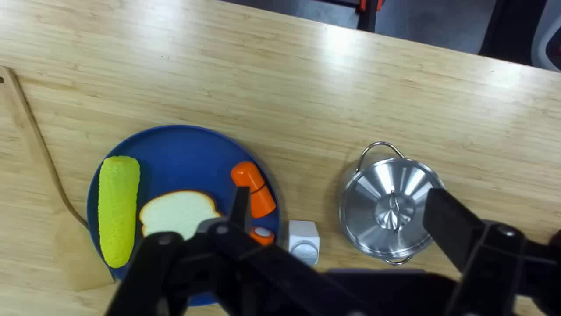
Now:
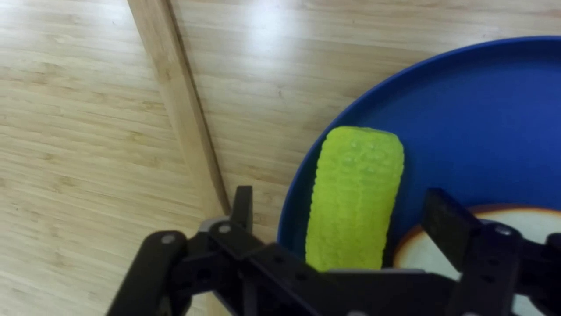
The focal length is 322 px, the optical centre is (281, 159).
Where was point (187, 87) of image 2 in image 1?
[34, 131]
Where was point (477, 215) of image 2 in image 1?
[171, 193]
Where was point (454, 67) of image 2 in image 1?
[160, 132]
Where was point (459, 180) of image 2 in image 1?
[172, 178]
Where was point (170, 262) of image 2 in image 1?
on the gripper
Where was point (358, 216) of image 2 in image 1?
[115, 196]
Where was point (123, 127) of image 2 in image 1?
out of view
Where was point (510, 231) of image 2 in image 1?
on the gripper
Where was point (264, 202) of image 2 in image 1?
[84, 190]
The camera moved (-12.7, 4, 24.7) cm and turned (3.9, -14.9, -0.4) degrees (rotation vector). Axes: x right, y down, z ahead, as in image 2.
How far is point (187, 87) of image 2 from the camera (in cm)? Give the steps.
Match in image 1: (34, 131)
Lens distortion: small
Corrected for the turn = (34, 131) rotated by (-3.9, 14.9, 0.4) degrees = (148, 154)
Parallax in y = 154 - 87 = 67 px
Pixels from centre = 154 - 159 = -5 px
Depth = (focal length × move down - pixels from centre × move ahead) / parallax = (322 × 4 - (-5) × 24.7) / 67 = (1288 - (-123.5)) / 67 = 1411.5 / 67 = 21.1 cm
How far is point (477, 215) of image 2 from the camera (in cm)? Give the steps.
Match in image 1: (171, 193)
Lens distortion: small
Corrected for the turn = (171, 193) rotated by (-3.9, 14.9, 0.4) degrees = (258, 213)
Parallax in x = 258 - 477 = -219 px
Pixels from centre = 258 - 281 = -23 px
Depth = (focal length × move right - pixels from centre × move ahead) / parallax = (322 × (-12.7) - (-23) × 24.7) / (-219) = (-4089.4 - (-568.1)) / (-219) = -3521.3 / (-219) = 16.1 cm
